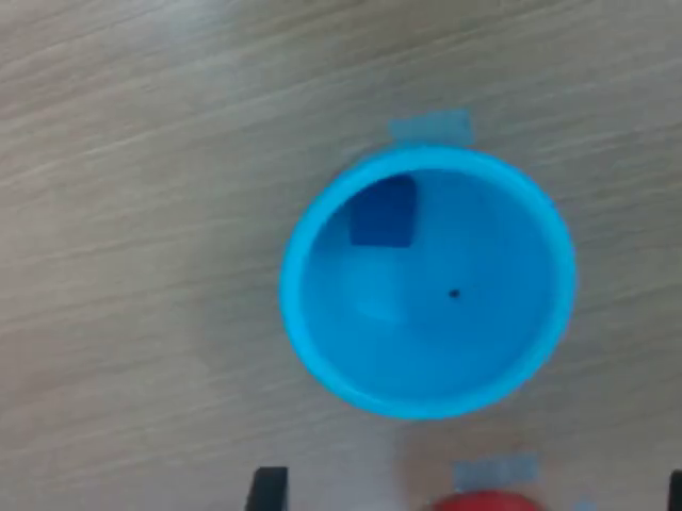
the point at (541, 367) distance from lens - 12 in
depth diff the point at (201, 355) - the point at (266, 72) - 2 in
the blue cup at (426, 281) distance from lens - 12 in
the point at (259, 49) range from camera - 10 in
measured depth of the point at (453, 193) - 11 in
